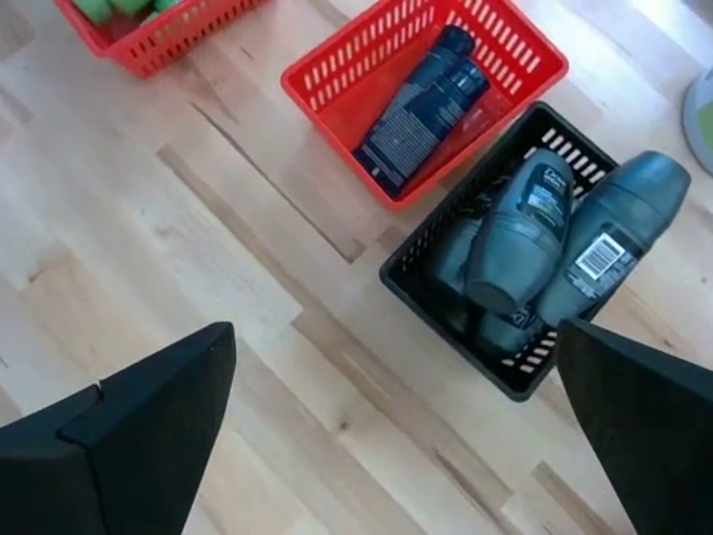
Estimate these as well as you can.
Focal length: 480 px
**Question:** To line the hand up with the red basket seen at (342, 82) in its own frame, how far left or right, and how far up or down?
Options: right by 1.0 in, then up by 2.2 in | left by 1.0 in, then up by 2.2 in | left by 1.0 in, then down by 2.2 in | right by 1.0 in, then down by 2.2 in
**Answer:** left by 1.0 in, then up by 2.2 in

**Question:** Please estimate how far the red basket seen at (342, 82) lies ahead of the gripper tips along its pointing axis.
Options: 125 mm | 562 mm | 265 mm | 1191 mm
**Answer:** 265 mm

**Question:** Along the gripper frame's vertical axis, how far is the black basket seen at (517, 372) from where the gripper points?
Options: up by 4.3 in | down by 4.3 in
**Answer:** down by 4.3 in

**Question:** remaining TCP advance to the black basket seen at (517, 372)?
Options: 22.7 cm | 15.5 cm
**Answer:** 15.5 cm

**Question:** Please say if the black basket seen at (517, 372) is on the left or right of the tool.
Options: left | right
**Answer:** right

